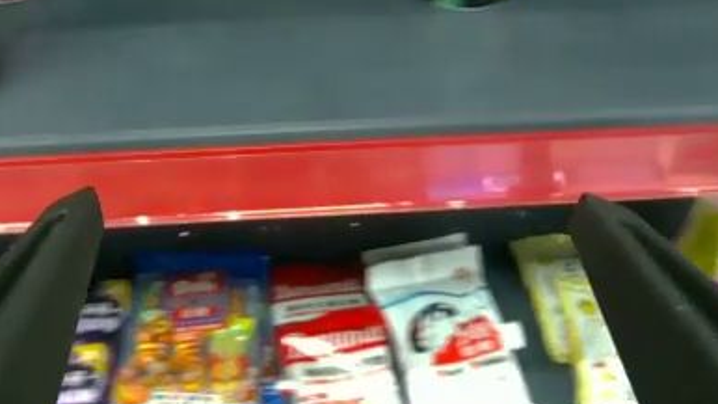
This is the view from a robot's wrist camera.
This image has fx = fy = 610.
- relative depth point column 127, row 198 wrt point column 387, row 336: -36.6 centimeters
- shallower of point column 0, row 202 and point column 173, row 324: point column 0, row 202
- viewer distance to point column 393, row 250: 76.9 centimeters
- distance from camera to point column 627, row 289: 11.2 centimeters
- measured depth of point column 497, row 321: 70.2 centimeters
